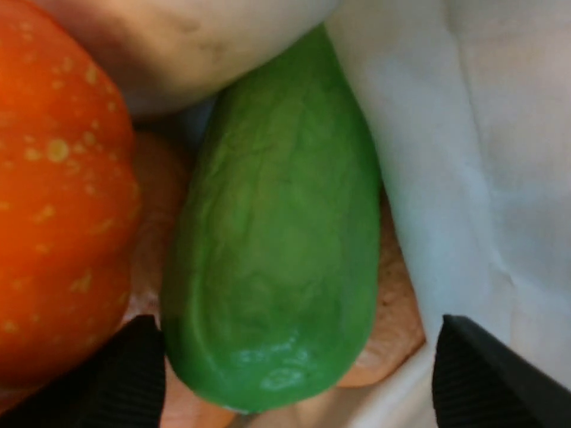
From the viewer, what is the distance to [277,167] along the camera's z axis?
0.363 feet

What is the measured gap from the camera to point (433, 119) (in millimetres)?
118

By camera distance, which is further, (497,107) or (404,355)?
(404,355)

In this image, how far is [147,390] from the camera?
0.10 metres

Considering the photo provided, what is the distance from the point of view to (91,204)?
0.267ft

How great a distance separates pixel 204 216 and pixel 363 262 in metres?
0.04

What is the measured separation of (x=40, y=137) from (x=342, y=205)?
0.199 feet

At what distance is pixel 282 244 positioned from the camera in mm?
107

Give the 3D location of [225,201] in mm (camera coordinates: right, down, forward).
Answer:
(-12, -2, 110)

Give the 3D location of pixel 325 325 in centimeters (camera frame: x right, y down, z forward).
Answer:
(0.8, 2.3, 10.9)

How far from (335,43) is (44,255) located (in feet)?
0.24

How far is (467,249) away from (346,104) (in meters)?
0.05

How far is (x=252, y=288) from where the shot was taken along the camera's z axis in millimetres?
105

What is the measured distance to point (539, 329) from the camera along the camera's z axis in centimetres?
13.8

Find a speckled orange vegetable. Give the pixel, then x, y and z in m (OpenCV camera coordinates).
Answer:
(9,197), at (-0.037, -0.002, 0.073)

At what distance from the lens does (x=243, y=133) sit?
0.375ft

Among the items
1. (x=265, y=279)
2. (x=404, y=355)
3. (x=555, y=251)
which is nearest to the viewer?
(x=265, y=279)

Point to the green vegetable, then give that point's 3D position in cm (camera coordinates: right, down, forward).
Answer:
(276, 237), at (-0.2, 0.5, 10.7)

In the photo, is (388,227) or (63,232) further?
(388,227)
